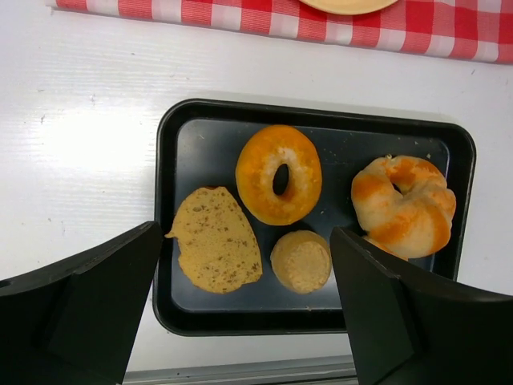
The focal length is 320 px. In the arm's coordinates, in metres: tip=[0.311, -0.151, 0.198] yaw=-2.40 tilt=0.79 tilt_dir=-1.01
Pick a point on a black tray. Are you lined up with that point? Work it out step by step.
Black tray: pixel (203, 134)
Where the gripper would land if lowered vertically: (221, 194)
Offset right in the picture ≈ -0.017 m
Offset up in the picture ≈ 0.059 m
Picture right, in the arm's axes = (cos(yaw), sin(yaw)) = (cos(-2.40), sin(-2.40)) = (-0.737, -0.675)
Picture up, in the arm's axes = (-sin(yaw), cos(yaw)) = (0.675, -0.737)
Move = offset right × picture right + offset up × picture up = -0.017 × (-0.737, -0.675) + 0.059 × (0.675, -0.737) = (0.052, -0.032) m
New position = tip + move = (0.311, -0.151) + (0.052, -0.032) = (0.363, -0.183) m
Distance to move = √(0.052² + (-0.032)²) = 0.061 m
Lined up (within 0.02 m)? 0.061 ≥ 0.02, so no
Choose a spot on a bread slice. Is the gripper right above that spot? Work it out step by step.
Bread slice: pixel (220, 258)
Where the gripper would land if lowered vertically: (221, 194)
Offset right in the picture ≈ -0.002 m
Offset up in the picture ≈ -0.066 m
Picture right, in the arm's axes = (cos(yaw), sin(yaw)) = (cos(-2.40), sin(-2.40)) = (-0.737, -0.675)
Picture up, in the arm's axes = (-sin(yaw), cos(yaw)) = (0.675, -0.737)
Move = offset right × picture right + offset up × picture up = -0.002 × (-0.737, -0.675) + (-0.066) × (0.675, -0.737) = (-0.043, 0.050) m
New position = tip + move = (0.311, -0.151) + (-0.043, 0.050) = (0.268, -0.101) m
Distance to move = √((-0.043)² + 0.050²) = 0.066 m
Lined up (within 0.02 m)? 0.066 ≥ 0.02, so no
